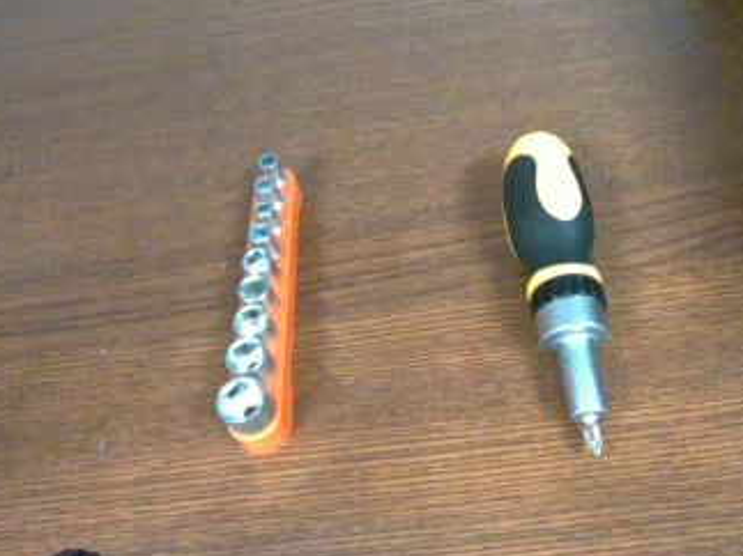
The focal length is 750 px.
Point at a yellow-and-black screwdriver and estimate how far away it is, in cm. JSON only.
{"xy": [548, 205], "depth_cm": 24.7}
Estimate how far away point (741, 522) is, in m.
0.21
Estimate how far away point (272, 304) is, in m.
0.25
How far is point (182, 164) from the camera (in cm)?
32.5
